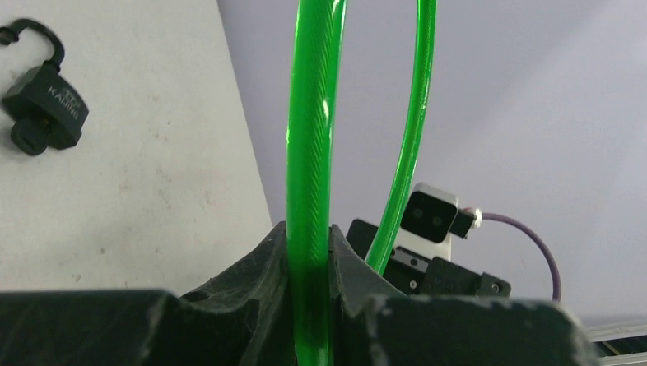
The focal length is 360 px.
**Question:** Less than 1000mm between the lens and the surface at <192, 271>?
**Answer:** yes

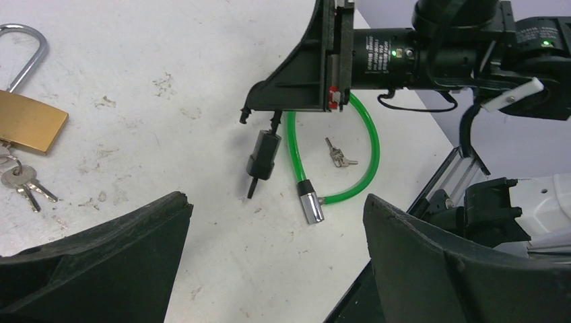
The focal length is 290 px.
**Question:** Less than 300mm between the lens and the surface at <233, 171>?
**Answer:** no

